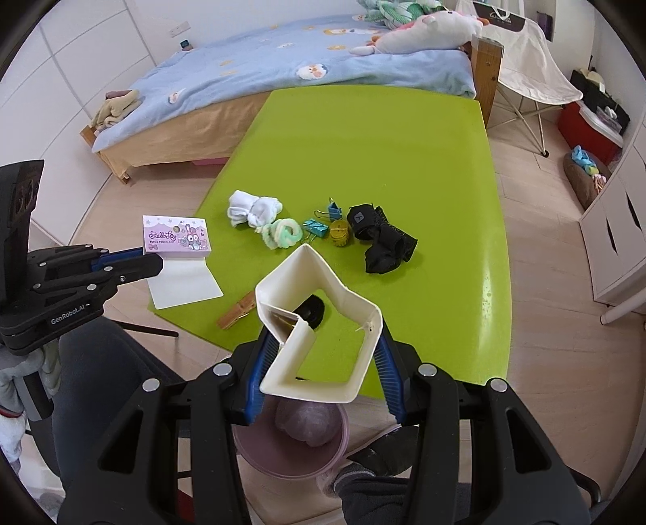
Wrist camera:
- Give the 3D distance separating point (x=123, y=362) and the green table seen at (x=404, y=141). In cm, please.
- 51.5cm.
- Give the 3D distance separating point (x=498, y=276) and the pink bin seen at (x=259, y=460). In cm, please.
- 47.4cm.
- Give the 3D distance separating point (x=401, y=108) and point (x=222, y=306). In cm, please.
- 45.8cm.
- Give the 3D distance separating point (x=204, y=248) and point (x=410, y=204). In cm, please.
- 24.0cm.
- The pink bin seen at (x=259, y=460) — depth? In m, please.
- 0.328m.
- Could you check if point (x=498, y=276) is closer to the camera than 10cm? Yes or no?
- No.
